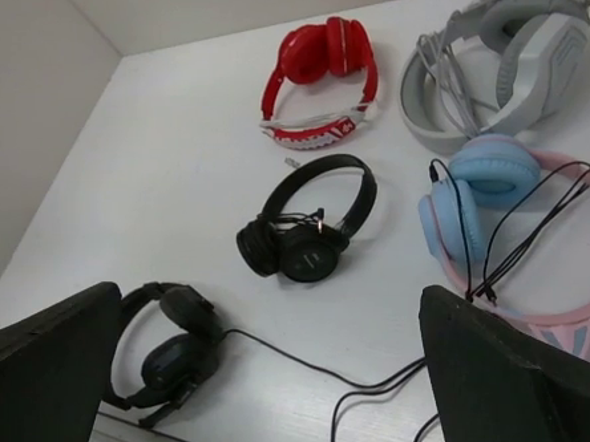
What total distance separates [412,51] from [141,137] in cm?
51.1

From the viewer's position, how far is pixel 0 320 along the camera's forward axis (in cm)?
85.6

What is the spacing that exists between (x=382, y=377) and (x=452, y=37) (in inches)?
17.08

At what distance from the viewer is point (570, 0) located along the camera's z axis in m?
0.554

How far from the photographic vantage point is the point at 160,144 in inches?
35.77

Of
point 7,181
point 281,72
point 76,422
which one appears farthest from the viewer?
point 7,181

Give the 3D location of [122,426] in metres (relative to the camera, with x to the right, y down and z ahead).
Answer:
(-0.214, 0.256, 0.637)

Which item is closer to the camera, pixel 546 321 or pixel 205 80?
pixel 546 321

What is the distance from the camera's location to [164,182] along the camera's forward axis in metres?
0.846

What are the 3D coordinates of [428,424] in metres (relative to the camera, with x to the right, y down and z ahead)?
(0.123, 0.187, 0.477)

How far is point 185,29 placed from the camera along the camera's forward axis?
3.322 feet

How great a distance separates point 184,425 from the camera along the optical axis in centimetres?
59.9

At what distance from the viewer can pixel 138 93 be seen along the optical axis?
1.028 meters

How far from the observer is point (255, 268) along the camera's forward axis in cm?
60.8

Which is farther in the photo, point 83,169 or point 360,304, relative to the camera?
point 83,169

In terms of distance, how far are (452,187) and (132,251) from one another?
0.500m

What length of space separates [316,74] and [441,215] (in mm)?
364

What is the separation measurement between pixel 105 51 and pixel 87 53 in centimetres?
5.0

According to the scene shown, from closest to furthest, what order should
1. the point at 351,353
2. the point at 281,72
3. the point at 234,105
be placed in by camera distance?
1. the point at 351,353
2. the point at 281,72
3. the point at 234,105

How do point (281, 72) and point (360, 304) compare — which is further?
point (281, 72)

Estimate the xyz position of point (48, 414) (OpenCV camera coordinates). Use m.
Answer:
(-0.050, 0.040, 0.104)

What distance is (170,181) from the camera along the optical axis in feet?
2.758

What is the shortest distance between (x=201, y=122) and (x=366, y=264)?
16.94 inches
